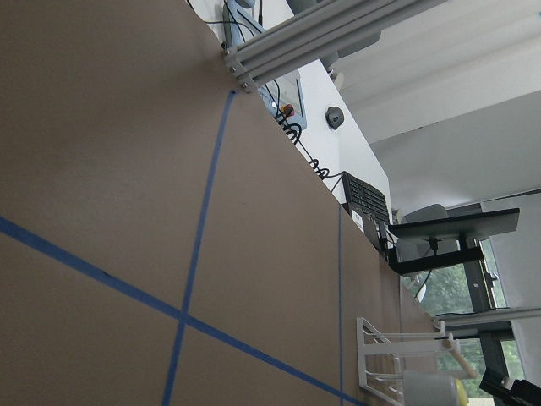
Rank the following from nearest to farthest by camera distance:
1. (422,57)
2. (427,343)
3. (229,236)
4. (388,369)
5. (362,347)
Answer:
(229,236)
(427,343)
(362,347)
(388,369)
(422,57)

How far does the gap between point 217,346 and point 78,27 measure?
14.02 inches

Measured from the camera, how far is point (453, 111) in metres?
2.252

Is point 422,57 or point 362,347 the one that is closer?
point 362,347

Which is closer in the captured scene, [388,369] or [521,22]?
[388,369]

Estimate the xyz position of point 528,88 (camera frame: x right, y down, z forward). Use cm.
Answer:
(136.8, -62.0, 207.4)

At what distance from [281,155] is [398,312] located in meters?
0.642

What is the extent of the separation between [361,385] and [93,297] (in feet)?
1.933

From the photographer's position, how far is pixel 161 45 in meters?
0.476

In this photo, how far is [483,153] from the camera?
2.461m

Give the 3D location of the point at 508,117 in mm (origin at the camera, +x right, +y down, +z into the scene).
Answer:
(1336, -491, 2204)

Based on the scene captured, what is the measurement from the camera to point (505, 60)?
86.93 inches

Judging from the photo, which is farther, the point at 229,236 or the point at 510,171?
the point at 510,171

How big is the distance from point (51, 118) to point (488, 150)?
103.11 inches

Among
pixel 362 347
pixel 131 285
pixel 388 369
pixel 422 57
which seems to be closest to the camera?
pixel 131 285

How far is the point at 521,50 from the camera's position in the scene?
217.8 cm

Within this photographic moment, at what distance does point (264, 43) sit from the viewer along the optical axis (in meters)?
0.554

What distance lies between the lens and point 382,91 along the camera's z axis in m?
2.564

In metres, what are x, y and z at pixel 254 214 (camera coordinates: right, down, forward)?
(-0.024, 0.013, 0.568)

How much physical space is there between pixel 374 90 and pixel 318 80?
56.45 inches

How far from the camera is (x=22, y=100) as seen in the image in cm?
31.1

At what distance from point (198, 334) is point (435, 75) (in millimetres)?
2448

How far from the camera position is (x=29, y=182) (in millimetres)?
301
